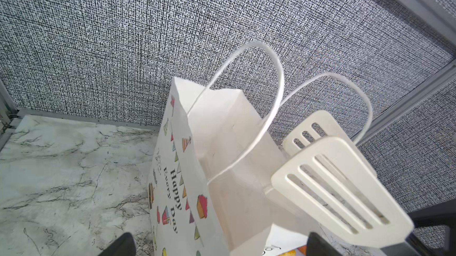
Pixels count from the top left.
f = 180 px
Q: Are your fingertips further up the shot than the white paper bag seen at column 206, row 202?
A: No.
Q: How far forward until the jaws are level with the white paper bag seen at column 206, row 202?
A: 4.8 cm.
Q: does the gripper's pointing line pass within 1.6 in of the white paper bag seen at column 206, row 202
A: Yes.
